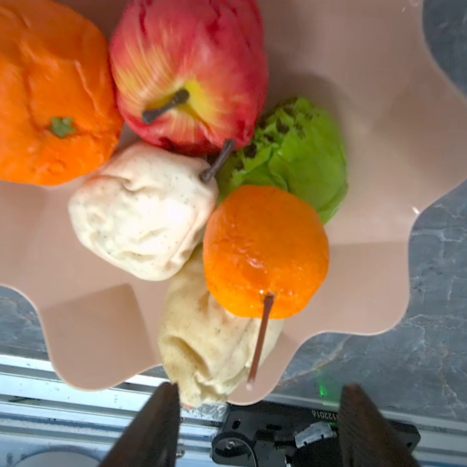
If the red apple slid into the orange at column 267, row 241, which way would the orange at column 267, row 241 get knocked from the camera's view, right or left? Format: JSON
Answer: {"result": "right"}
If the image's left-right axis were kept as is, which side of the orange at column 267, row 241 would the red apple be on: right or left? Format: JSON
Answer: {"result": "left"}
